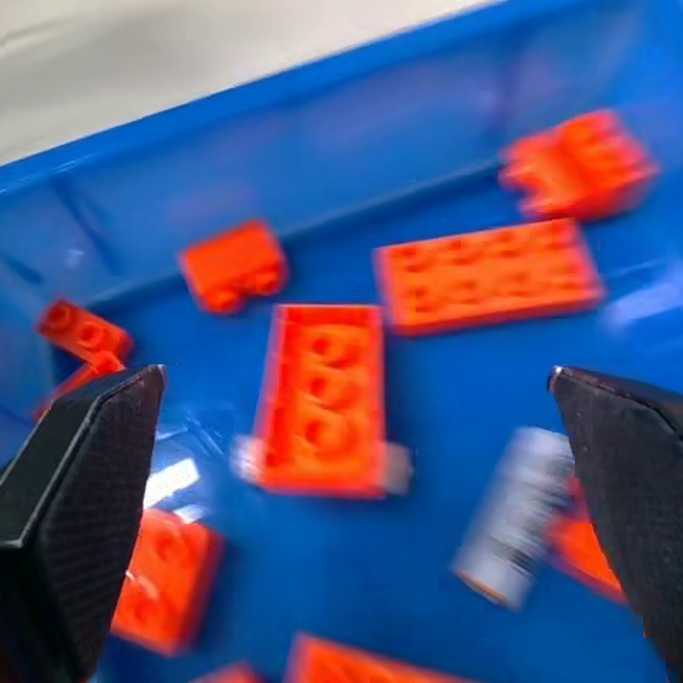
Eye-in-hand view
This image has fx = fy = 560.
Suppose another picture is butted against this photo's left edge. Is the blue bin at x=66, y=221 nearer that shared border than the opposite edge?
Yes
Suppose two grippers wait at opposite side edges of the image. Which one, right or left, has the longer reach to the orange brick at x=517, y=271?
Left
